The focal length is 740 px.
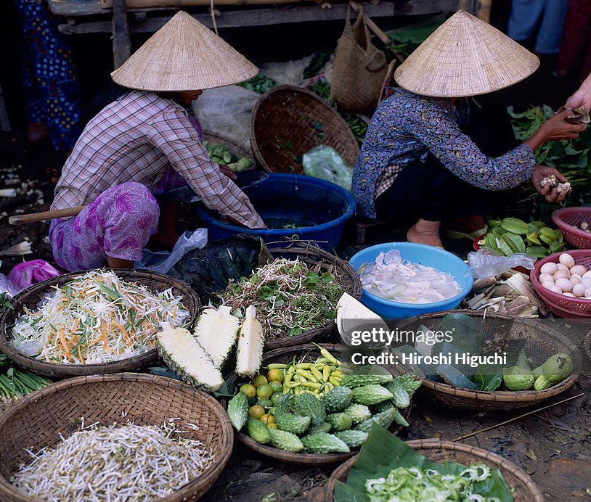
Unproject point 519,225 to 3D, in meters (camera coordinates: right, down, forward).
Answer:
(1.27, -0.14, 4.26)

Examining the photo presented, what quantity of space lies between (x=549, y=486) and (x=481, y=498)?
20.2 inches

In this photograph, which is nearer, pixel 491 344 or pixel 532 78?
pixel 491 344

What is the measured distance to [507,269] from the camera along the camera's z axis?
4.03 metres

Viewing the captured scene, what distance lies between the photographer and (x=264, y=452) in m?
2.74

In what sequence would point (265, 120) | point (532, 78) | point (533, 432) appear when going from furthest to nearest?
point (532, 78) → point (265, 120) → point (533, 432)

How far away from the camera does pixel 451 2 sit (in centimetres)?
525

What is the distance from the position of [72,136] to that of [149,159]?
190cm

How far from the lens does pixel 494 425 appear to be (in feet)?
10.3

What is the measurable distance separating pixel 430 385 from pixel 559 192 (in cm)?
168

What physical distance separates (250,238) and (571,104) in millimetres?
1877

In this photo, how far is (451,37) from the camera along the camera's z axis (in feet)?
12.6

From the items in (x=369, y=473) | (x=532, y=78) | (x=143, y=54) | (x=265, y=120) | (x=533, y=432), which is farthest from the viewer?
(x=532, y=78)

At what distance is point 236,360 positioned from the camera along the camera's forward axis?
10.1ft

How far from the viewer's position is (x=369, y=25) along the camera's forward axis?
5081 mm

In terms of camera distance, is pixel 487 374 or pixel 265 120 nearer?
pixel 487 374

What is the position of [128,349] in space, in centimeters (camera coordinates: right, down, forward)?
(-71, 42, 315)

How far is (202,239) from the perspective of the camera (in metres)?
3.95

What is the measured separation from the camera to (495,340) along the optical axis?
3.39 m

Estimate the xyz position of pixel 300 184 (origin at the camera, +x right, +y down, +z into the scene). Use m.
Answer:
(0.03, -0.41, 4.58)

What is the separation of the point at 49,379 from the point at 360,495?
138 cm

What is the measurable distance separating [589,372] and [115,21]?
337 centimetres

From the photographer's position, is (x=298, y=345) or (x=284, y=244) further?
(x=284, y=244)
